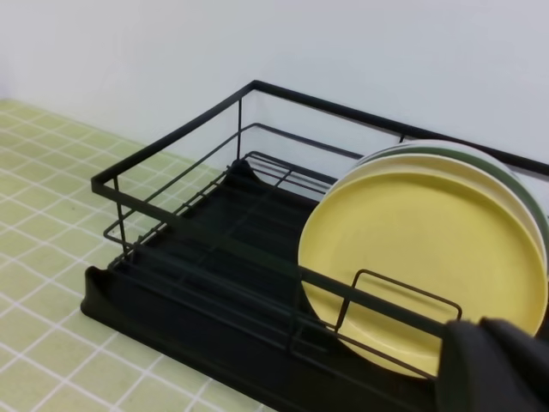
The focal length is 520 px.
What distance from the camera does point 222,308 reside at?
482 millimetres

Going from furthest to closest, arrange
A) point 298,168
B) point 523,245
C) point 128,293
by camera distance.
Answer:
1. point 298,168
2. point 128,293
3. point 523,245

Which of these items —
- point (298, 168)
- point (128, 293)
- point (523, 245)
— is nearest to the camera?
point (523, 245)

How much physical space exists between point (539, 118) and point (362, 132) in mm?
186

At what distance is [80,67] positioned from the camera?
2.394 feet

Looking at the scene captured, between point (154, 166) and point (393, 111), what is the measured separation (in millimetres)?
316

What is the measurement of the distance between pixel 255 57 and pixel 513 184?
33.8 centimetres

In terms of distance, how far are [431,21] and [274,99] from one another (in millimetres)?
204

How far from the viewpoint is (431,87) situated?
1.826 feet

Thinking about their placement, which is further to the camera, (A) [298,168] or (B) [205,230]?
(A) [298,168]

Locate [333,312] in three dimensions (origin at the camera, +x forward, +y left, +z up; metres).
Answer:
(0.463, -0.060, -0.080)

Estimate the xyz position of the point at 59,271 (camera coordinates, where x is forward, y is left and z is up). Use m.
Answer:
(0.503, 0.197, -0.048)

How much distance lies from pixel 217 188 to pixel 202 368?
280 millimetres

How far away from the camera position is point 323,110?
2.032ft

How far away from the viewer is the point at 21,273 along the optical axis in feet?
1.616

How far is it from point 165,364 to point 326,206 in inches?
7.32

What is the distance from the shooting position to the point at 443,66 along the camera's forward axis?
54.0 centimetres

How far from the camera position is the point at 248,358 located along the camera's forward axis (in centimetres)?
44.2

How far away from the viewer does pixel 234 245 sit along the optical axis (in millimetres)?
398

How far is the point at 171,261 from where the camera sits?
0.489 meters

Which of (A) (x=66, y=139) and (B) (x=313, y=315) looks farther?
(A) (x=66, y=139)

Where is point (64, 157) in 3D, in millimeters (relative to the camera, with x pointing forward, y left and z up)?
(678, 259, 82)
